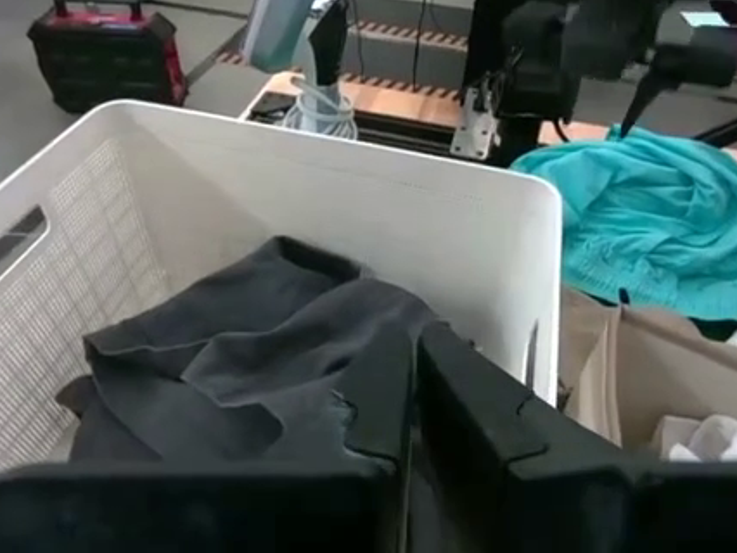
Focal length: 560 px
Q1. Which side should the gripper move toward to increase its distance from the dark grey garment at <217, 368>?
(A) right
(B) left
A1. A

Q2. the spot where the white basket at <168, 187> is: what camera-relative move (left/right, up/down, forward/back) gets the dark grey garment at <217, 368> there?
(A) 8.2 cm to the left, 12.7 cm down, 15.2 cm forward
(B) 8.2 cm to the left, 12.7 cm up, 15.2 cm forward
(C) 8.2 cm to the right, 12.7 cm up, 15.2 cm forward
(D) 8.2 cm to the right, 12.7 cm down, 15.2 cm forward
A2. B

